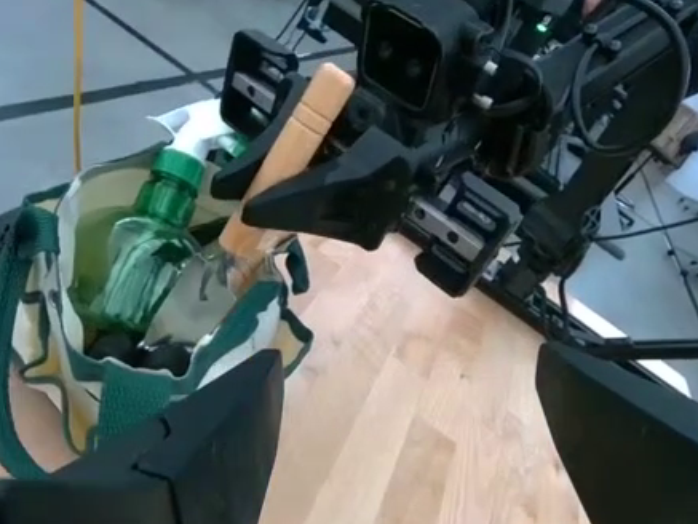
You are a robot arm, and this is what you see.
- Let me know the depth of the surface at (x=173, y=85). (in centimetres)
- about 251.1 cm
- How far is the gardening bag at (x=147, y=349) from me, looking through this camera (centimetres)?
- about 25.3 cm
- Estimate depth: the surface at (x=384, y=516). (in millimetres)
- about 376 mm
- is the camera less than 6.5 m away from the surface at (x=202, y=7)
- yes
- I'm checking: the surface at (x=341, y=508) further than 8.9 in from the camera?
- yes
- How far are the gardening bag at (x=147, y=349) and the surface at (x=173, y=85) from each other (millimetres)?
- about 2538 mm
